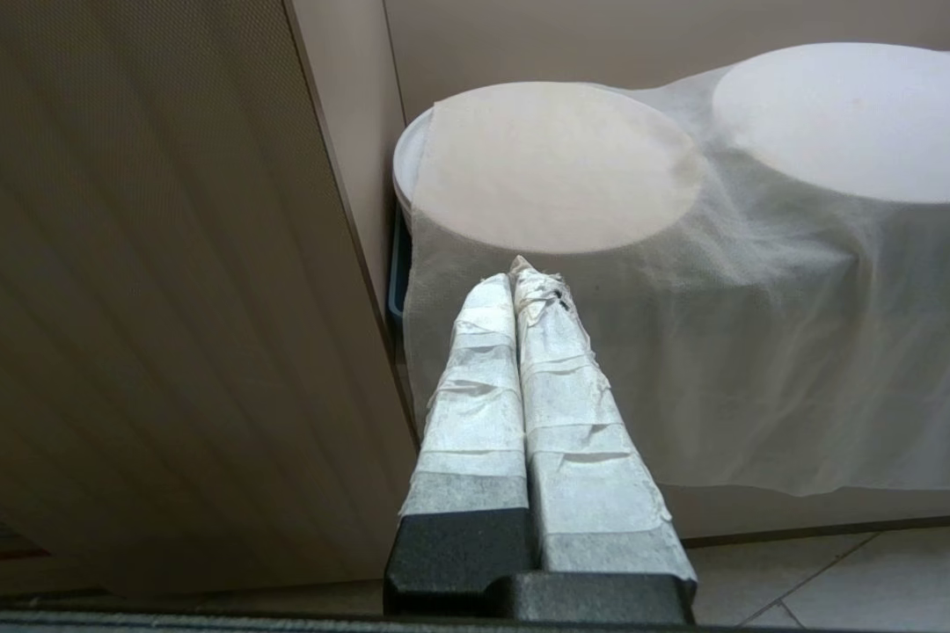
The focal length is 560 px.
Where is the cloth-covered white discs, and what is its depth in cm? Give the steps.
Position in the image: (553, 163)
Edges: (422, 157), (703, 178)
Apparent size = sqrt((703 - 422)^2 + (178 - 157)^2) = 282 px
True size ≈ 20.7 cm
Depth = focal length * true size / apparent size = 560 * 20.7 / 282 = 41.1 cm
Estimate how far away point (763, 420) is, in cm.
45.2
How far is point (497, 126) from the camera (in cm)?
44.4
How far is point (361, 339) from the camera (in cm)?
42.2
